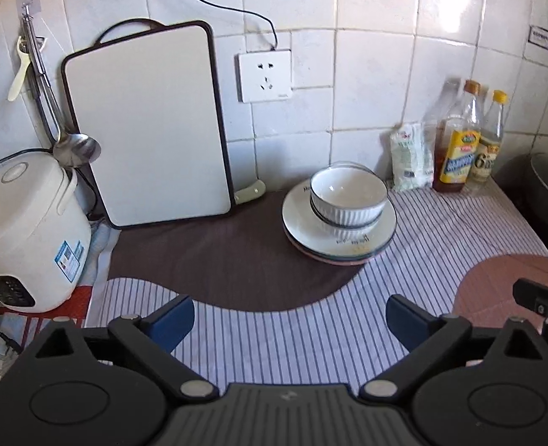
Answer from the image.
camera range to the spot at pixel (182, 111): 48.4 centimeters
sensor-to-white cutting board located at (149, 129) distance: 49.3 centimeters
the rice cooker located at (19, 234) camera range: 35.5 centimeters
